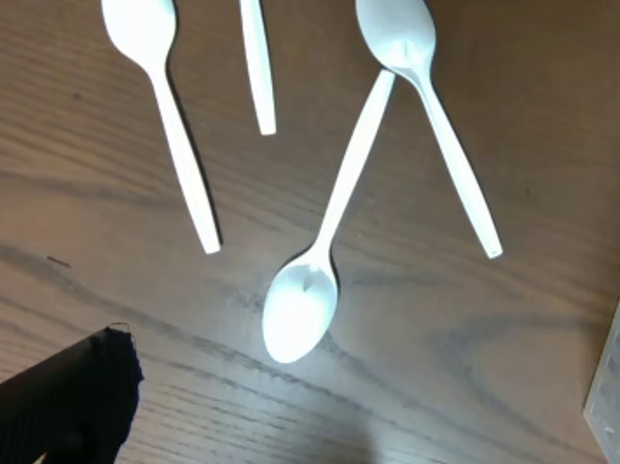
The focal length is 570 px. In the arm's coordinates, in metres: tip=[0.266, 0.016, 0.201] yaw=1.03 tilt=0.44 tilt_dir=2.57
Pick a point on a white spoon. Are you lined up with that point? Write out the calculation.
White spoon: at (140, 18)
Going straight down, the gripper lands at: (373, 218)
Error right in the picture ≈ -0.124 m
Error up in the picture ≈ 0.105 m
Picture right, in the arm's axes = (cos(yaw), sin(yaw)) = (cos(1.03), sin(1.03)) = (0.515, 0.857)
Picture up, in the arm's axes = (-sin(yaw), cos(yaw)) = (-0.857, 0.515)
Move = error right · picture right + error up · picture up = -0.124 · (0.515, 0.857) + 0.105 · (-0.857, 0.515) = (-0.154, -0.052) m
New position = tip + move = (0.266, 0.016) + (-0.154, -0.052) = (0.112, -0.036) m
Length of the move = √((-0.154)² + (-0.052)²) = 0.163 m
Lined up (within 0.02 m)? 0.163 ≥ 0.02, so no
